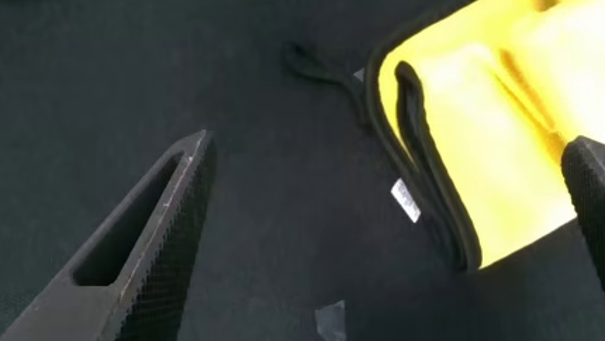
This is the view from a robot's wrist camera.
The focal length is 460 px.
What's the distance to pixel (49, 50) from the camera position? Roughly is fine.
26 centimetres.

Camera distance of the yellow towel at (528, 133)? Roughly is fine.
23 centimetres.

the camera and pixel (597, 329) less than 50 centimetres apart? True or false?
True.

